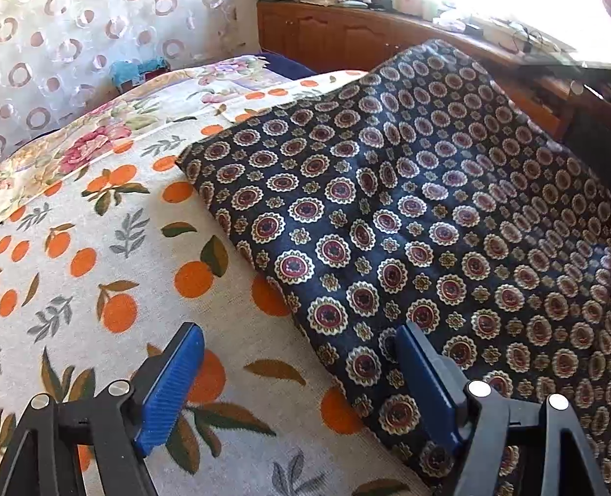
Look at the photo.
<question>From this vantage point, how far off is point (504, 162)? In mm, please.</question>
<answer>183 millimetres.</answer>
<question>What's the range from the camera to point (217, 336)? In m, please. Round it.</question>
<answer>0.12 metres.</answer>
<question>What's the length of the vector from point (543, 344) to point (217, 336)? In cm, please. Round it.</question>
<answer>15 centimetres.</answer>
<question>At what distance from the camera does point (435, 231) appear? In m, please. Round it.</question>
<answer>0.15 metres.</answer>
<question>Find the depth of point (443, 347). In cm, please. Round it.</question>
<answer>11 centimetres.</answer>
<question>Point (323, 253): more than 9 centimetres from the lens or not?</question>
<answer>Yes.</answer>
